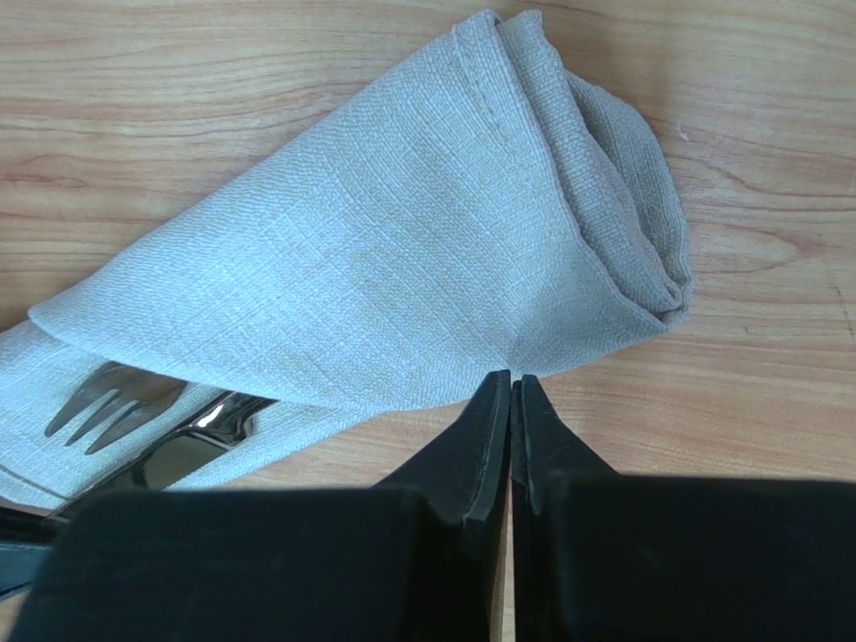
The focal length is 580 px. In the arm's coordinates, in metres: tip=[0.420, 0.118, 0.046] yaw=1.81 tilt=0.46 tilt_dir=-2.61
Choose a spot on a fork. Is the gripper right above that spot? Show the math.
Fork: pixel (115, 399)
Where the gripper would land: (516, 353)
Gap right in the image ≈ -0.140 m
Gap up in the image ≈ -0.028 m
Image right, in the arm's axes = (cos(yaw), sin(yaw)) = (cos(1.81), sin(1.81)) = (-0.237, 0.972)
Image up, in the arm's axes = (-sin(yaw), cos(yaw)) = (-0.972, -0.237)
Move = gap right × image right + gap up × image up = -0.140 × (-0.237, 0.972) + (-0.028) × (-0.972, -0.237) = (0.060, -0.129) m
New position = tip + move = (0.420, 0.118) + (0.060, -0.129) = (0.480, -0.011) m
Distance to move = √(0.060² + (-0.129)²) = 0.142 m
Lined up (within 0.02 m)? 0.142 ≥ 0.02, so no
